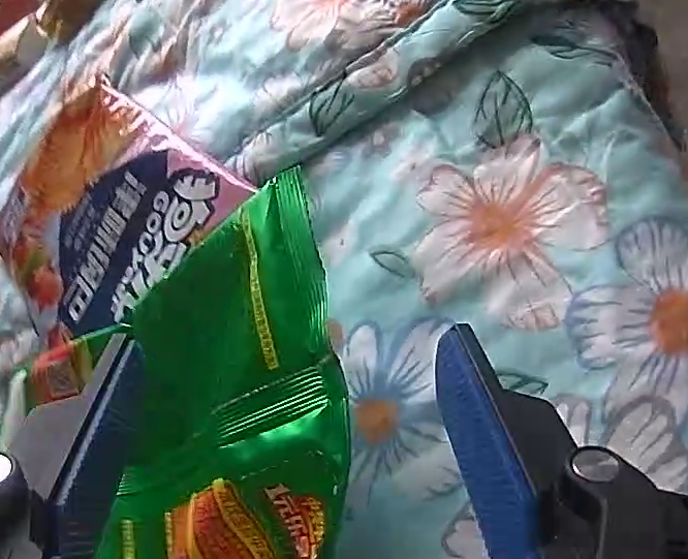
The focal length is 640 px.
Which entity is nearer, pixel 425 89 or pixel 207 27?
pixel 425 89

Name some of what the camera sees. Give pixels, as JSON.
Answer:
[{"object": "green wrapper", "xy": [242, 417]}, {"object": "chip bag", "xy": [97, 211]}]

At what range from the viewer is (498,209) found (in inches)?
8.30

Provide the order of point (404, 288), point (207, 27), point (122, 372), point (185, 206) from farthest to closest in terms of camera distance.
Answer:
point (207, 27) → point (185, 206) → point (404, 288) → point (122, 372)

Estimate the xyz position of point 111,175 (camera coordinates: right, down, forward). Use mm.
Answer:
(-120, -52, 309)

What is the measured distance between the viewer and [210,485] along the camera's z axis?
19.1 cm

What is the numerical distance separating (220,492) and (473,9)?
0.201 metres

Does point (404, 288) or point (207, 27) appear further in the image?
point (207, 27)

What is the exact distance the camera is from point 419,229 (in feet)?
0.734

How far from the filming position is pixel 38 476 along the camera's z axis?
79 mm

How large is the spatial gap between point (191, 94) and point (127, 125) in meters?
0.039

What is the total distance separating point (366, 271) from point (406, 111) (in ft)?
0.221

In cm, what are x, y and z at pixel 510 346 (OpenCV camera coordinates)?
(5.1, 2.1, 19.1)

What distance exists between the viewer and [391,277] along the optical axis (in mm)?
224

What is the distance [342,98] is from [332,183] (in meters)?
0.038

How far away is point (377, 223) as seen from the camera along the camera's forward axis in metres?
0.235

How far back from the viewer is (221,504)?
0.186 m

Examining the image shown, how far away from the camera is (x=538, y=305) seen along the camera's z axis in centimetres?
19.1
